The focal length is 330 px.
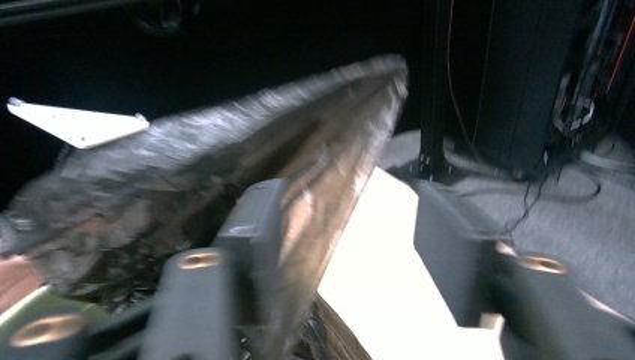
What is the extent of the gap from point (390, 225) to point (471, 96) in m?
1.26

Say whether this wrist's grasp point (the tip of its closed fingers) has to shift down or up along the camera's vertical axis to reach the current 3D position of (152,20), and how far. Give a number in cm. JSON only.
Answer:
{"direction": "up", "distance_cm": 45.1}

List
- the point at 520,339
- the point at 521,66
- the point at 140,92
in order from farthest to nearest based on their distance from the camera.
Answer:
the point at 521,66, the point at 140,92, the point at 520,339

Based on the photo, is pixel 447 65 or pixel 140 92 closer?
pixel 140 92

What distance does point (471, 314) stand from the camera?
75 millimetres

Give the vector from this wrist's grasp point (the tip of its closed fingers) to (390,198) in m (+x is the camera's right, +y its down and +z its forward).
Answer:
(0.116, 0.022, 0.439)

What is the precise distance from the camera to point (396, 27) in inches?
53.44

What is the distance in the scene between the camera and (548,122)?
1369 millimetres

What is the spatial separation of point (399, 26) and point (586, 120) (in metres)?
0.99

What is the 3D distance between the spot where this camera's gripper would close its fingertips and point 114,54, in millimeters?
1027

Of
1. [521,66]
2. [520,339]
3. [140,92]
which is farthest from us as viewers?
[521,66]

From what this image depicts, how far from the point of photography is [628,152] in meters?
1.58

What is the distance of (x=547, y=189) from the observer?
1.47 meters

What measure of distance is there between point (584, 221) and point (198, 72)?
155.8cm

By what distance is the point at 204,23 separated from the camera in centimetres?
97.2

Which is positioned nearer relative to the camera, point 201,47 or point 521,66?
point 201,47

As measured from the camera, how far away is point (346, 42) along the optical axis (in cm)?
127.3

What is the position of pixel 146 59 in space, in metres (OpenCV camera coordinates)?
(-0.494, -0.354, 0.937)

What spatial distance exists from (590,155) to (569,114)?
0.31 m

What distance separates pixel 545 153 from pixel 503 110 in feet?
0.97

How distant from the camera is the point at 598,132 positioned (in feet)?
5.29

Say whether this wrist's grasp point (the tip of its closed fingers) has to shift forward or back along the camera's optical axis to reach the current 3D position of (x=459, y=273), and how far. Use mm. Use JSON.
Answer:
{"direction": "back", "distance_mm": 36}

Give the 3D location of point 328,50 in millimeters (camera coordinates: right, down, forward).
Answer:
(48, -504, 1252)

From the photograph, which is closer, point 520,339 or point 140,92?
point 520,339

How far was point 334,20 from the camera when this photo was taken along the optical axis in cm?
120.2

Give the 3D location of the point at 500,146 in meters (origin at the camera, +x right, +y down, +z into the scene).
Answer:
(0.874, -0.165, 1.530)

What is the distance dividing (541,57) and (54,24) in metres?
1.59
